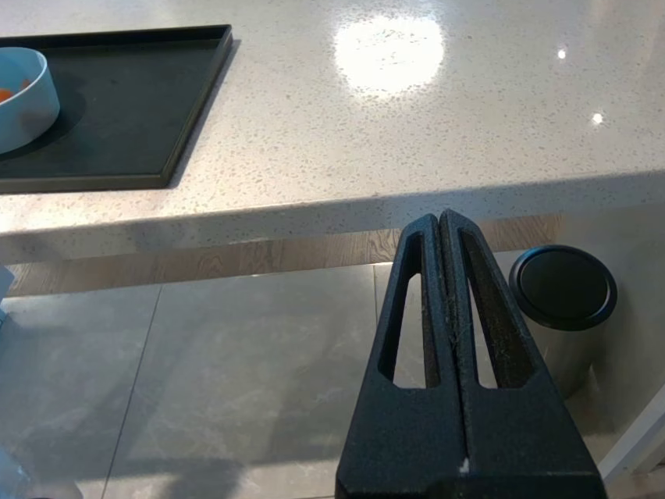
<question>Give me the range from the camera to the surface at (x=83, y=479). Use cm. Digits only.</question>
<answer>112.2</answer>
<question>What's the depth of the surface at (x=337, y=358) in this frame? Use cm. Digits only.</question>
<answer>119.7</answer>
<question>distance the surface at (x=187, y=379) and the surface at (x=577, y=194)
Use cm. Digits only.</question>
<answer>106.2</answer>
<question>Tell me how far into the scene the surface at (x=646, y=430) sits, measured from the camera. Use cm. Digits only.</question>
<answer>55.3</answer>
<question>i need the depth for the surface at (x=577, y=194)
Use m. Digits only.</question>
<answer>0.378</answer>
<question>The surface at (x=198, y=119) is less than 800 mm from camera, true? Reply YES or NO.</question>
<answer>YES</answer>
